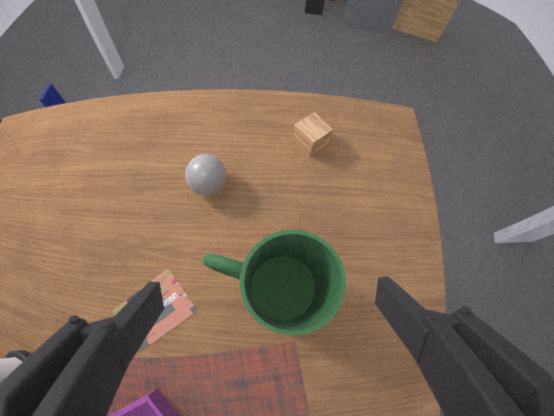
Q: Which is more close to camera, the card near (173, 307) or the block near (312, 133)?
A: the card
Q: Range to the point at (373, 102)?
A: 35.3 centimeters
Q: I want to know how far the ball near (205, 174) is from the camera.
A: 25.5 centimeters
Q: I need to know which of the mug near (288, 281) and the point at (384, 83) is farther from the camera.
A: the point at (384, 83)
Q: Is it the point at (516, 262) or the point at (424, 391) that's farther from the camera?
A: the point at (516, 262)
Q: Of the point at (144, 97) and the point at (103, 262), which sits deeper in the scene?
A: the point at (144, 97)
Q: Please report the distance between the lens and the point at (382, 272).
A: 27.3 centimeters
